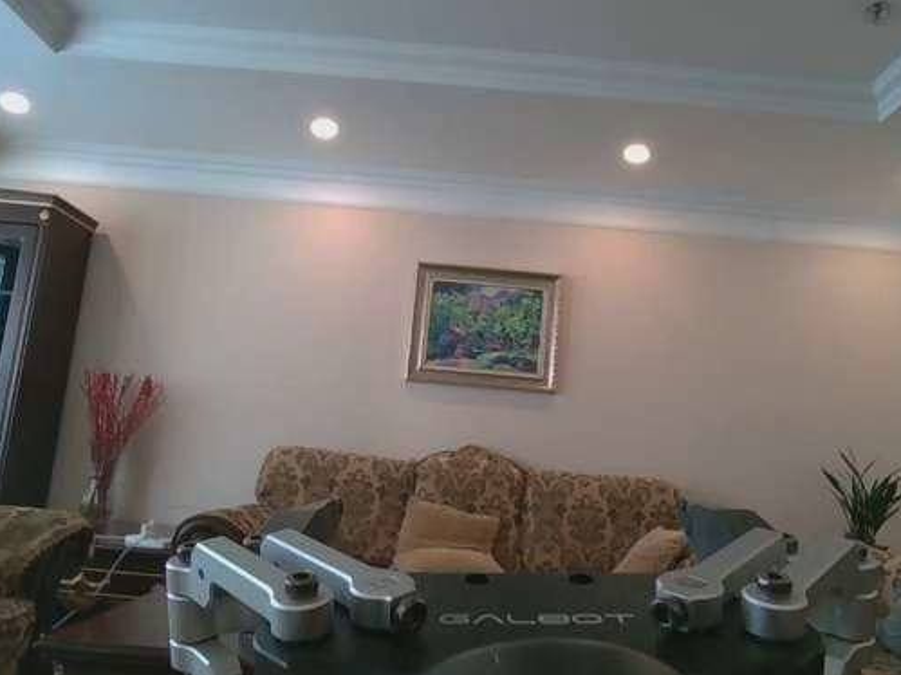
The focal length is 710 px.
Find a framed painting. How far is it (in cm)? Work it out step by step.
Pixel: (488, 325)
Edges: (413, 321), (559, 334)
Size in pixels = √((559 − 413)² + (334 − 321)²) = 147 px
True size ≈ 78.1 cm
Distance from the camera = focal length × true size ÷ size in pixels = 710 × 78.1 ÷ 147 = 377.2 cm
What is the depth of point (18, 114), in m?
3.566
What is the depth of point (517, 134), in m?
3.386
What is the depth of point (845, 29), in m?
2.609
